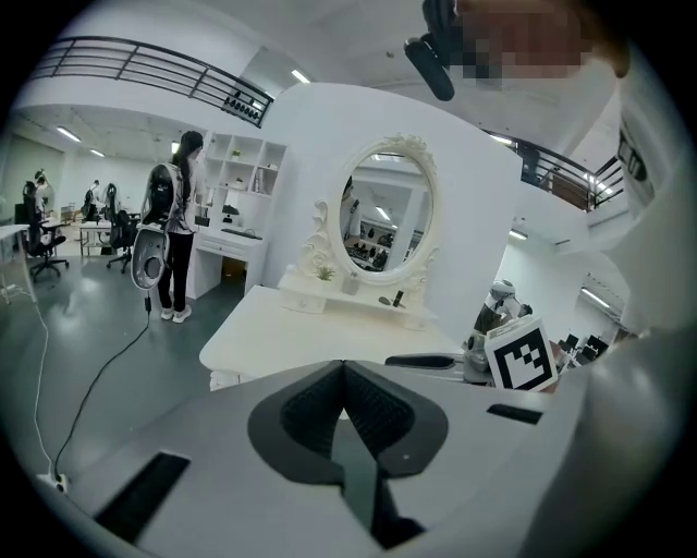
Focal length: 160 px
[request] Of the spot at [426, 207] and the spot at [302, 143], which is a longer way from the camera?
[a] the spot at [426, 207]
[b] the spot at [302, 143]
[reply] b
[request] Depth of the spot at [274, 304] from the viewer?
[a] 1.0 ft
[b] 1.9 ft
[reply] b
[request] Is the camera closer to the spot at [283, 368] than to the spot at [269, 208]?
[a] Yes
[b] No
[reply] a
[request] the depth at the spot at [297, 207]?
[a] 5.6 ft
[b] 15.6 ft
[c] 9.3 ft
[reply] a
